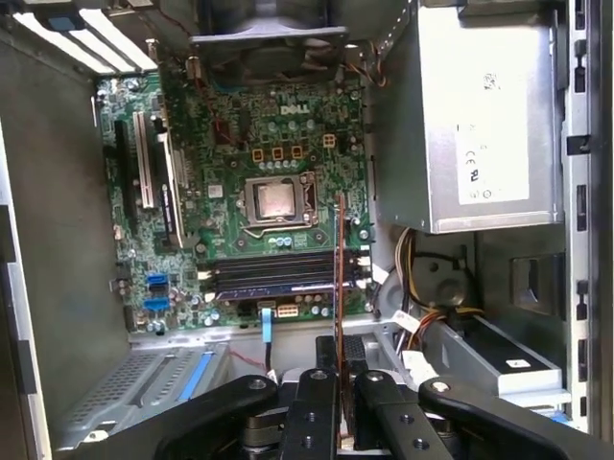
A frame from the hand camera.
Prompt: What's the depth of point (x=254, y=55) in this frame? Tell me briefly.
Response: Point (x=254, y=55) is at a depth of 24.6 cm.

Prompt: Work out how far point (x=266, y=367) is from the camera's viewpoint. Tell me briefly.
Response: Measured from the camera, point (x=266, y=367) is 37.0 cm away.

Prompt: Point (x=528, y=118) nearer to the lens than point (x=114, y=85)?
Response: Yes

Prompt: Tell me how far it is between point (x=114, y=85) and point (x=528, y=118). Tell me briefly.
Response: The distance of point (x=114, y=85) from point (x=528, y=118) is about 34.1 cm.

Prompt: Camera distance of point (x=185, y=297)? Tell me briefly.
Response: The camera sees point (x=185, y=297) at a depth of 37.0 cm.

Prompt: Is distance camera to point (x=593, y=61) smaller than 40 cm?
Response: Yes

